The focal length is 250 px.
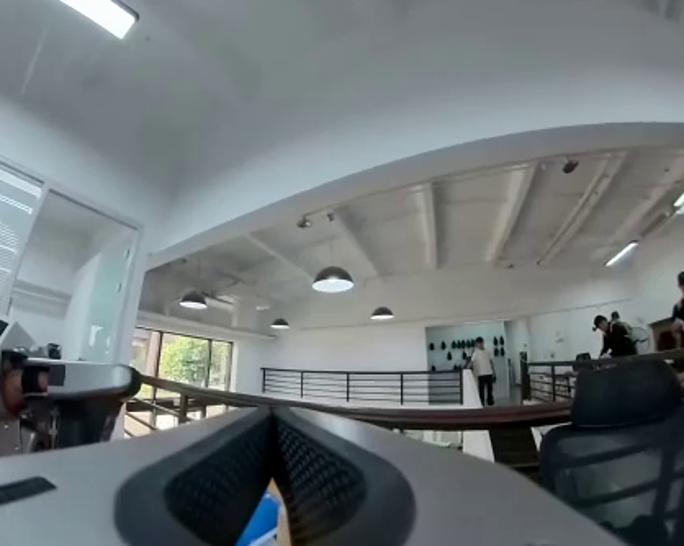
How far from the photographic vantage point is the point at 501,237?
4.816 m

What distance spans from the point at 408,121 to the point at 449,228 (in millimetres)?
4015

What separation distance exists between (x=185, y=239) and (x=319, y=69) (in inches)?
75.61

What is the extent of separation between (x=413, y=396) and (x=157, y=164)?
6995mm

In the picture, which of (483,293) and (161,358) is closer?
(161,358)

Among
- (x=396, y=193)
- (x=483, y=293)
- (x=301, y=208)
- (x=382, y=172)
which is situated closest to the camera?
(x=382, y=172)

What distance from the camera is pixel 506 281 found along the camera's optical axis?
624.9 centimetres

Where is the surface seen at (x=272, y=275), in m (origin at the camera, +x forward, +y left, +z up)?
(6.304, 1.808, -0.054)

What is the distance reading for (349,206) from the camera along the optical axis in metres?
4.182

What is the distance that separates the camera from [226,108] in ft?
6.988

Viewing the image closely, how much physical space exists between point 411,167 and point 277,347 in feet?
23.413

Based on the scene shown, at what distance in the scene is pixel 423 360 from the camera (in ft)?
20.461

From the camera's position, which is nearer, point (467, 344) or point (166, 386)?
point (166, 386)

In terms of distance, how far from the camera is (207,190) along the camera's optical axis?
6.326 ft

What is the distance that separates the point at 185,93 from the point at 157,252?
1.660 meters

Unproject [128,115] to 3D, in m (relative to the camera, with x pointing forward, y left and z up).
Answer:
(1.787, 2.163, 1.802)

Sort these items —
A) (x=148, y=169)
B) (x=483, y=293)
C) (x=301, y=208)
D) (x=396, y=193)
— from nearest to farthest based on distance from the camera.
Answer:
(x=301, y=208), (x=148, y=169), (x=396, y=193), (x=483, y=293)

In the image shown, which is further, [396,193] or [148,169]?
[396,193]

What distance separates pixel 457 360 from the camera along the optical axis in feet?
22.560

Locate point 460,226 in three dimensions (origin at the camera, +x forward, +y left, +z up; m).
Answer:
(4.896, -2.366, 0.922)

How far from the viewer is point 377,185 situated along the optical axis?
56.34 inches

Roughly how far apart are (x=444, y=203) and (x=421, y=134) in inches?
129.23

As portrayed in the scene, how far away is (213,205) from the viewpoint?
1.789 m
